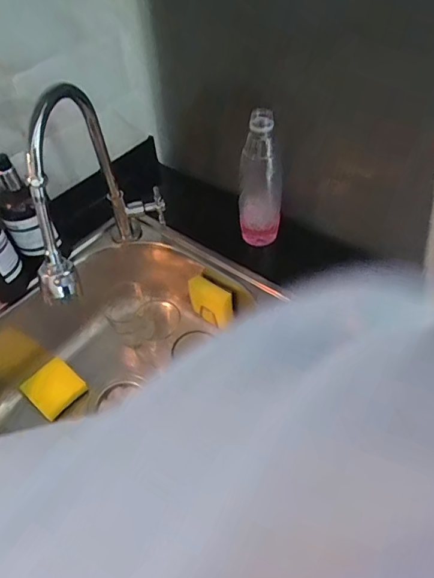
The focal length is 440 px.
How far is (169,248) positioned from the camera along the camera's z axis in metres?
0.73

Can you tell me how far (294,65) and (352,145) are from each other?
13.3 centimetres

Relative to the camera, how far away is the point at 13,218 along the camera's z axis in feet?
2.06

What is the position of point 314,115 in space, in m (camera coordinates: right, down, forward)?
(0.116, -0.207, 0.526)

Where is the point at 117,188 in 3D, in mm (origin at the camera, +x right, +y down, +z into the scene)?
(-150, -153, 670)

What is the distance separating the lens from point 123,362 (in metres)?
0.76

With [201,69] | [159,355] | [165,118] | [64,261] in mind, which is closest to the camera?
[64,261]

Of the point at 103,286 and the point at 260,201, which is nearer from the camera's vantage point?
the point at 260,201

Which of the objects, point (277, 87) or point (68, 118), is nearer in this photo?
point (277, 87)

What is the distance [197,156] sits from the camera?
792 mm

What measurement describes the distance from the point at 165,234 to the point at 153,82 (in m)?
0.26

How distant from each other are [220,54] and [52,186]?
35.3cm

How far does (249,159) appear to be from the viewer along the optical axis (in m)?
0.60

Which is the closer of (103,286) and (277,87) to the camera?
(277,87)

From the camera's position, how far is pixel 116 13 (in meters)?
0.66

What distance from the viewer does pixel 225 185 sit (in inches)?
31.37

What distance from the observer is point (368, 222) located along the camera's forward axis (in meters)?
0.73

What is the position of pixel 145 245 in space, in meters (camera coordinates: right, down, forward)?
(-0.120, -0.074, 0.739)

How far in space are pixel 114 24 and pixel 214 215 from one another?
0.36 m

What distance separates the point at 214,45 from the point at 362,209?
13.03 inches

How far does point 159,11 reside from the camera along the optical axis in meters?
0.62

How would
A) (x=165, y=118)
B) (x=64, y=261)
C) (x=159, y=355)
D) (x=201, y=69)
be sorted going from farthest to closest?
(x=165, y=118) → (x=159, y=355) → (x=201, y=69) → (x=64, y=261)

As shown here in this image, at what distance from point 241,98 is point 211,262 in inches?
9.58
